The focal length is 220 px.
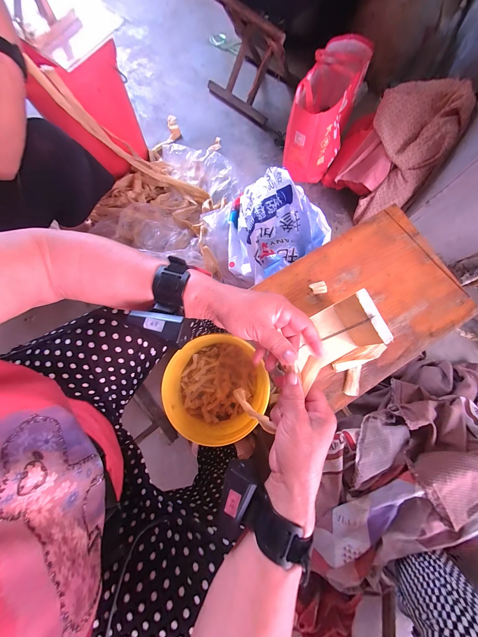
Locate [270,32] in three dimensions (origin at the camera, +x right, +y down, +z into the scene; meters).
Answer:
(0.095, -0.858, 0.670)

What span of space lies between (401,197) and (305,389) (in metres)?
0.753

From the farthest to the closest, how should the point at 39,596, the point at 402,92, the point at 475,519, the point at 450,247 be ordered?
the point at 450,247
the point at 402,92
the point at 475,519
the point at 39,596

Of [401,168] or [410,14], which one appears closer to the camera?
[401,168]

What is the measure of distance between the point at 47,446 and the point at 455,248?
108.2 centimetres

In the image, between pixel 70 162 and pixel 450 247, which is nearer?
pixel 70 162

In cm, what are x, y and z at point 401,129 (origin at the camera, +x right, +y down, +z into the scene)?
(45.2, -52.7, 62.1)

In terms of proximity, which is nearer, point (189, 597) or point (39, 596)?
point (39, 596)

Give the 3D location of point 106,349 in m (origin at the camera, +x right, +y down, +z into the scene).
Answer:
(-0.190, 0.045, 0.320)

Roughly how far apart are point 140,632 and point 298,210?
791 millimetres

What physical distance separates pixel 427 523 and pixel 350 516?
0.469ft

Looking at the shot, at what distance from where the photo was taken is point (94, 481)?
0.245 m

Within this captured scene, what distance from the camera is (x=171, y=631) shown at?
26.2 centimetres

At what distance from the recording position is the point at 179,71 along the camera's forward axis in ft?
3.000

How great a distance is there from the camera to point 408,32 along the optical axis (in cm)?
83.6

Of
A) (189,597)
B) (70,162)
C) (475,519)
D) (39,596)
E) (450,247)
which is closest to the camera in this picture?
(39,596)

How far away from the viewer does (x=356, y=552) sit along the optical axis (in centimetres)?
46.8

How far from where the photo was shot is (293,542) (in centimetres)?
20.0

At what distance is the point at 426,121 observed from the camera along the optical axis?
0.598 m

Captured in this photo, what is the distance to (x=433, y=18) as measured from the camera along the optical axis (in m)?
0.811

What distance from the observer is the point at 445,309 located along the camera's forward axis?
37.5 cm

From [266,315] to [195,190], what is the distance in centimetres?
69.7

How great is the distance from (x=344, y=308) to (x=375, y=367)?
0.381 ft
